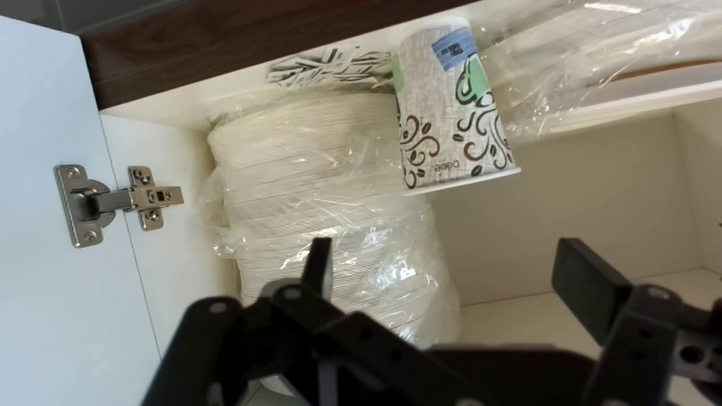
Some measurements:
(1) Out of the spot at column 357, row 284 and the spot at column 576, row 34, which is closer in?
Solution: The spot at column 576, row 34
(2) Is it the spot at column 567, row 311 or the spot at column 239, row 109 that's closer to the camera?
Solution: The spot at column 239, row 109
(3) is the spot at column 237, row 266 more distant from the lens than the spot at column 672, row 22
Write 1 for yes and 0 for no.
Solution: 1
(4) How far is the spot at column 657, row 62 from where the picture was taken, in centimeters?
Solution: Approximately 28.7 centimetres
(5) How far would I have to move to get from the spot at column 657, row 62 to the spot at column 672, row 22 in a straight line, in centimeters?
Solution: Approximately 2.7 centimetres
